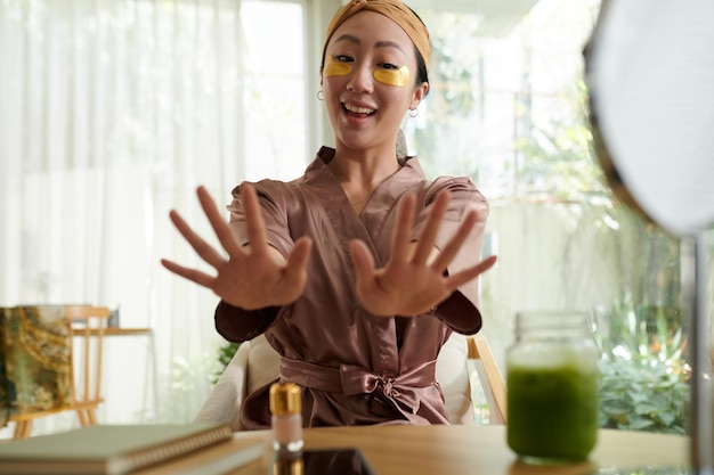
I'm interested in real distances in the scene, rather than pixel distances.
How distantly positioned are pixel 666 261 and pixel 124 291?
2.74 meters

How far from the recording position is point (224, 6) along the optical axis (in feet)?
14.3

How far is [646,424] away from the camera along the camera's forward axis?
9.55ft

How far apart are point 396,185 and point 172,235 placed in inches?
119

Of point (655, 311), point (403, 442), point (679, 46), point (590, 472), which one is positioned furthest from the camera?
point (655, 311)

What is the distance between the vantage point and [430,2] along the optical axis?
153 inches

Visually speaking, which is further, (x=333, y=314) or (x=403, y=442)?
(x=333, y=314)

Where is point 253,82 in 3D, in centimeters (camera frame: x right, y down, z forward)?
(-59, -89, 440)

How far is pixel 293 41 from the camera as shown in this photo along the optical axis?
178 inches

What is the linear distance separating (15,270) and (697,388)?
4.10 metres

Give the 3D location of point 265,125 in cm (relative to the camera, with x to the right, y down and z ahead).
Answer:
(-53, -64, 442)

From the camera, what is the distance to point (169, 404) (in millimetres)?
4156

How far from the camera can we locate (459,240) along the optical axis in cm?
84

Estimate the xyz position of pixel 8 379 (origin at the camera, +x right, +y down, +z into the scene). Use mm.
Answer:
(-1420, 581, 3135)

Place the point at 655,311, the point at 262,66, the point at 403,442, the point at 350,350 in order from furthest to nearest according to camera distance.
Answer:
the point at 262,66
the point at 655,311
the point at 350,350
the point at 403,442

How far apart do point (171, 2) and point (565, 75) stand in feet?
7.24

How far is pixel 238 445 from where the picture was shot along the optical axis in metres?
0.68

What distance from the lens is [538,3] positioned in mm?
3484

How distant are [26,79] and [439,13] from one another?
7.23 ft

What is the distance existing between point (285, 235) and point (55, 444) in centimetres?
72

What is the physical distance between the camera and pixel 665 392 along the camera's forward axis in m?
2.88

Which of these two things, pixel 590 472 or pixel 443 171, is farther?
pixel 443 171

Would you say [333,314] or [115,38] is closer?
[333,314]
